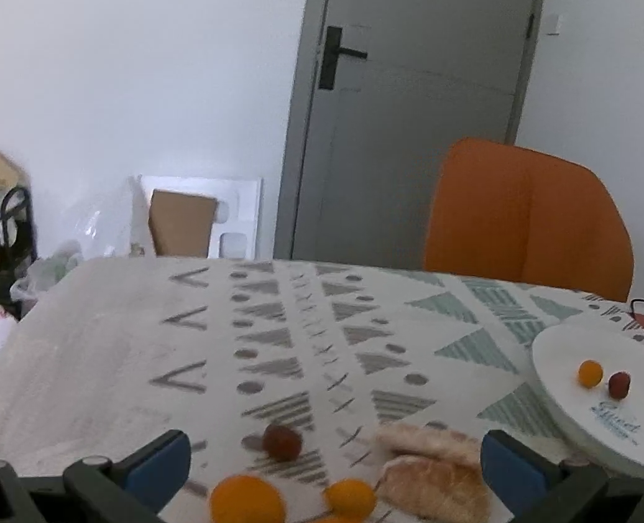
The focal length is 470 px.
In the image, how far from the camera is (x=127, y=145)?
158.0 centimetres

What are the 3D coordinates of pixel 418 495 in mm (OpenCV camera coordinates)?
(55, 134, 238)

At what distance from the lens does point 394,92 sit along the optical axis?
5.311ft

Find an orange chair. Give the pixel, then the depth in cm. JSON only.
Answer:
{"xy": [526, 220], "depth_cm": 83.7}

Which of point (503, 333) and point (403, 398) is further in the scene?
point (503, 333)

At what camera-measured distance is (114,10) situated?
137.3cm

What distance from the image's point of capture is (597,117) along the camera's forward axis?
4.054 feet

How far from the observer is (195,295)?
43.7 centimetres

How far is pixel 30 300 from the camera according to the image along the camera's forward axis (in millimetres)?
1399

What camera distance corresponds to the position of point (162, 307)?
410 millimetres

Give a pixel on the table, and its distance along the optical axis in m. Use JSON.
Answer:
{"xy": [106, 358], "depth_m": 0.328}

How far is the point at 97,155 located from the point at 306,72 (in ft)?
2.694

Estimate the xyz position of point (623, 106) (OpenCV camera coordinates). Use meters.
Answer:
(0.880, -0.496, 1.113)

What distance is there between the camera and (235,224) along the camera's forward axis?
1.722 meters

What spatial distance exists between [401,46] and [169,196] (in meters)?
1.006

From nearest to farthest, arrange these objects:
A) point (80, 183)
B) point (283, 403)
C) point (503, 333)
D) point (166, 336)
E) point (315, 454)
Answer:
point (315, 454), point (283, 403), point (166, 336), point (503, 333), point (80, 183)

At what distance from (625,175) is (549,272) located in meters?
0.580

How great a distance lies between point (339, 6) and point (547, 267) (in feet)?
3.872

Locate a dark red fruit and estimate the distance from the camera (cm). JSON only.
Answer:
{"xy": [281, 443], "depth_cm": 25.8}

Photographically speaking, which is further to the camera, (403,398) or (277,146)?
(277,146)
